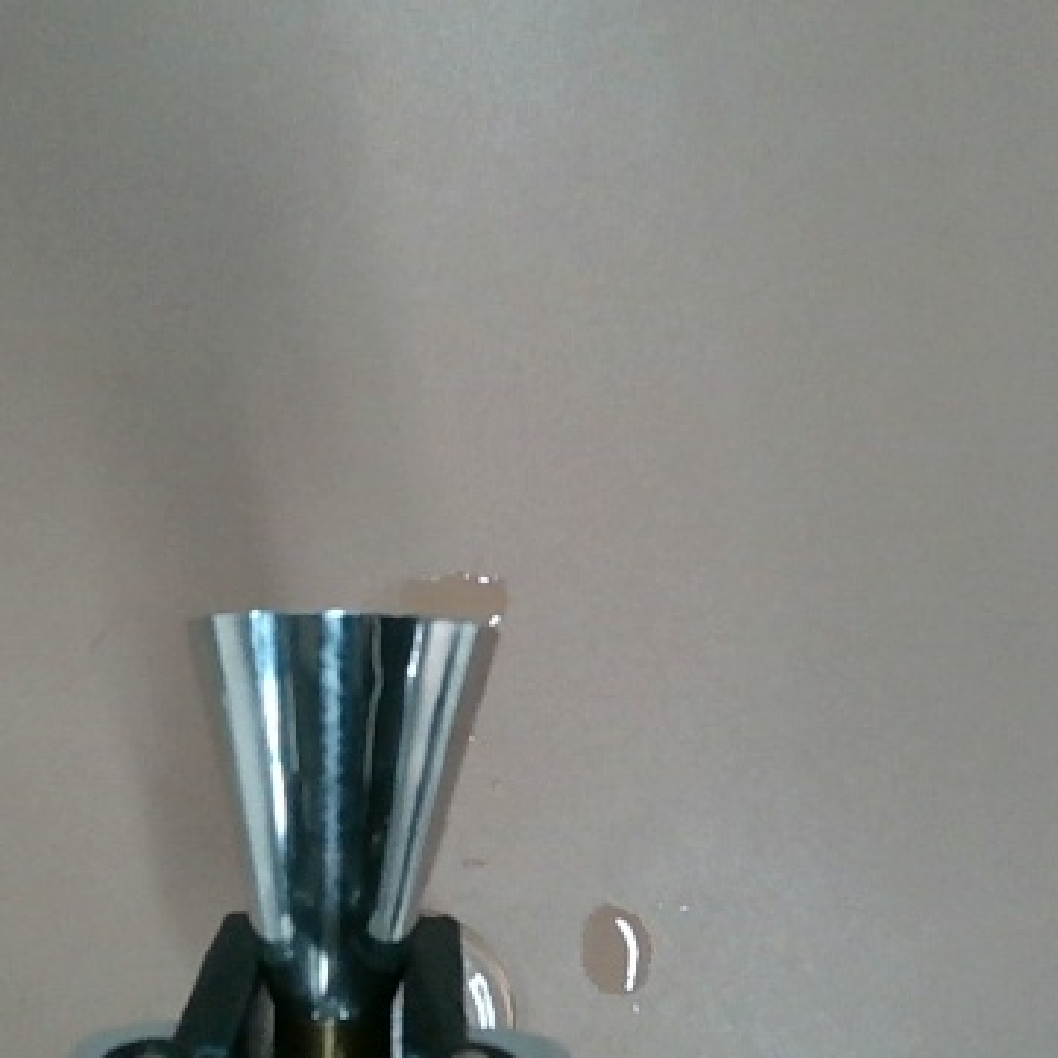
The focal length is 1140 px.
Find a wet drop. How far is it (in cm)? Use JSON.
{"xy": [616, 948], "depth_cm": 35.2}
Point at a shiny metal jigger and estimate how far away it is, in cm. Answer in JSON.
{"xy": [341, 748], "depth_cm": 13.4}
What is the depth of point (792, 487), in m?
0.347
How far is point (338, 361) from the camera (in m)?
0.354
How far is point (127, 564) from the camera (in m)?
0.359
